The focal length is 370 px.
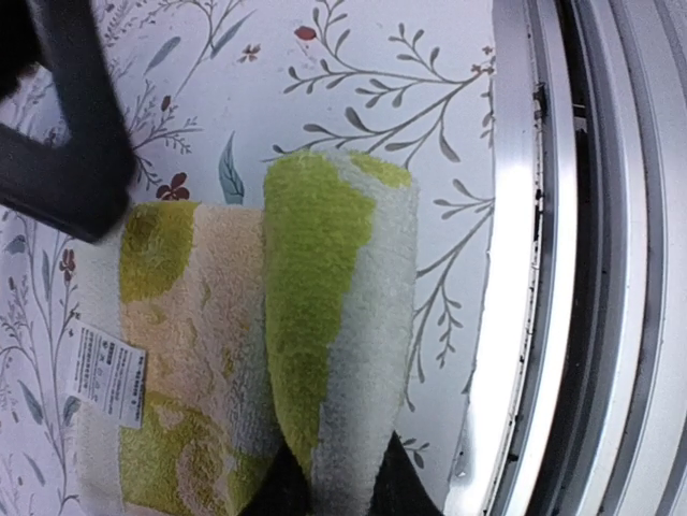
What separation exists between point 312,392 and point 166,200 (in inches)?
4.10

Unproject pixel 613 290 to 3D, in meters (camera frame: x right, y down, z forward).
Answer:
(0.093, 0.013, 0.101)

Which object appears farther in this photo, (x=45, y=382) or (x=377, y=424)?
(x=45, y=382)

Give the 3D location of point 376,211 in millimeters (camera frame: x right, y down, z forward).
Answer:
(8, -9, 80)

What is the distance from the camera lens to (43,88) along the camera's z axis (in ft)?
0.60

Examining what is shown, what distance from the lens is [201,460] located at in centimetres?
10.8

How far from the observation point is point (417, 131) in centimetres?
11.8

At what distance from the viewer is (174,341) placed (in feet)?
0.38

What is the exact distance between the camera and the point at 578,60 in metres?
0.13

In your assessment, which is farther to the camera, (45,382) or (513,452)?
(45,382)

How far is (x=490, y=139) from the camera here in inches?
4.43

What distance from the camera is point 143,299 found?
0.12 meters

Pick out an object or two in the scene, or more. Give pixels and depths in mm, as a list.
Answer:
- flowered table [354, 63]: 128 mm

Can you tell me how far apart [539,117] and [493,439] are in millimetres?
125

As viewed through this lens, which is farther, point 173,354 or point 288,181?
point 173,354

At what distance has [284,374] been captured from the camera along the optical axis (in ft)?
0.26

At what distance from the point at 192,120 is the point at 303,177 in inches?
3.46

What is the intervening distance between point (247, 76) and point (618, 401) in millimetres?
185
